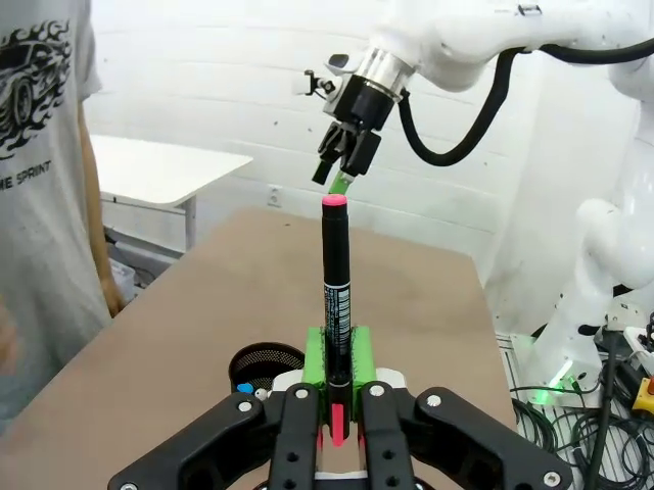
How long would a straight line from the point at column 281, row 75 to the point at column 545, row 321 be?
(A) 1.90 m (B) 5.38 m (C) 3.20 m (D) 9.07 m
=> A
How far is the point at column 253, row 75 from where the picture was taken?
(A) 1.66 m (B) 0.87 m (C) 3.17 m
=> A
Where along the depth axis is the point at column 519, row 294, counting from the camera?
(A) 3.28 m (B) 1.76 m
=> B
the depth at the point at column 487, row 38?
(A) 0.66 m (B) 0.37 m
=> B
Please tell me the depth of the point at column 562, row 413 as seen from the camera.
(A) 0.31 m (B) 1.19 m (C) 0.60 m
=> C
I'd like the distance from the camera to the point at column 545, row 321.
(A) 1.78 m (B) 3.78 m (C) 1.22 m (D) 2.60 m
=> A
Tell me the distance from the viewpoint to the point at column 281, row 75.
(A) 6.88 m (B) 3.36 m (C) 1.64 m
=> C
Find the distance between the point at column 286, row 107 and the camera.
(A) 1.70 m (B) 3.64 m
=> A
